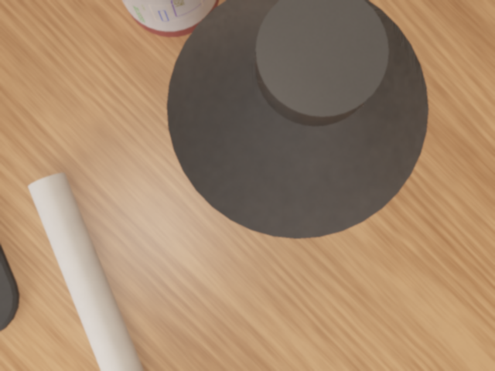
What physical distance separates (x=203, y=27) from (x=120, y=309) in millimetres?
276

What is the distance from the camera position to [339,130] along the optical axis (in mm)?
186

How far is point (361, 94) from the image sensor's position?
16.0 cm

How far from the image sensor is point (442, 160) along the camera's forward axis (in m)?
0.471

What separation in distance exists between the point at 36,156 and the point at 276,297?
0.603ft

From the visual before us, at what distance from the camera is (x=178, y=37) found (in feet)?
1.560

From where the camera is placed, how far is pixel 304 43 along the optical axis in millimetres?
160

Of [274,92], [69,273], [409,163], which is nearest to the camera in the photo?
[274,92]

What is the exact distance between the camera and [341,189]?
0.213 m

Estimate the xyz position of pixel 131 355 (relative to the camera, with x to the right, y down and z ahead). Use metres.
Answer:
(-0.072, 0.106, 0.444)

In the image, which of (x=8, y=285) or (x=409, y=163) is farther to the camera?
(x=8, y=285)

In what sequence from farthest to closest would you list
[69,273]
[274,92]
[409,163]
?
[69,273] > [409,163] > [274,92]

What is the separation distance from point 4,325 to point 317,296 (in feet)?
0.666

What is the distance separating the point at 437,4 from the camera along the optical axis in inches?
18.76

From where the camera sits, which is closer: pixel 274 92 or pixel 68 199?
pixel 274 92

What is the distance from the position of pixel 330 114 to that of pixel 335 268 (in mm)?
318

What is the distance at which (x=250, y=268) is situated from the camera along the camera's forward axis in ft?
1.532

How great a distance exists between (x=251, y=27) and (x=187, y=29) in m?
0.275

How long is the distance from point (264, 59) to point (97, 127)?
1.079ft

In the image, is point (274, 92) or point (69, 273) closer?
point (274, 92)

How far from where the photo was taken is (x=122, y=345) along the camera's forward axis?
1.449ft

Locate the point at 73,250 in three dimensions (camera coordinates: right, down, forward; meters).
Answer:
(-0.108, 0.041, 0.442)

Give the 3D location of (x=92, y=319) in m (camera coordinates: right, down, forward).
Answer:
(-0.096, 0.083, 0.440)
